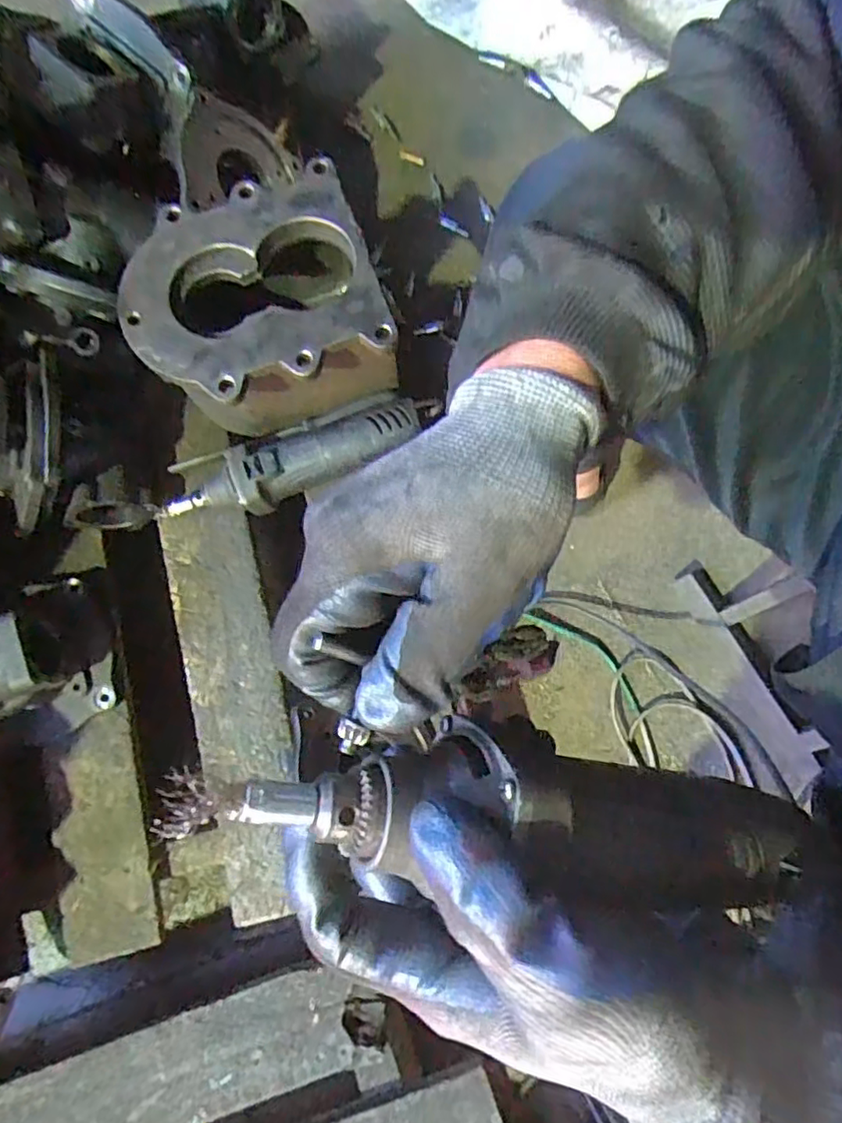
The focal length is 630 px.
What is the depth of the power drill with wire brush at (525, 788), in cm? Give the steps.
Opposite edges: (159, 792), (812, 834)
Physical span parallel to the image plane ≈ 24.6 cm
Apparent span = √((812 - 159)² + (834 - 792)²) = 654 px
Depth = focal length · physical span / apparent span = 630 · 24.6 / 654 = 23.7 cm
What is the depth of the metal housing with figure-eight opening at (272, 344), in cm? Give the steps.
Opposite edges: (125, 340), (368, 248)
Physical span parallel to the image plane ≈ 25.9 cm
Apparent span = √((368 - 125)² + (340 - 248)²) = 260 px
Depth = focal length · physical span / apparent span = 630 · 25.9 / 260 = 62.8 cm
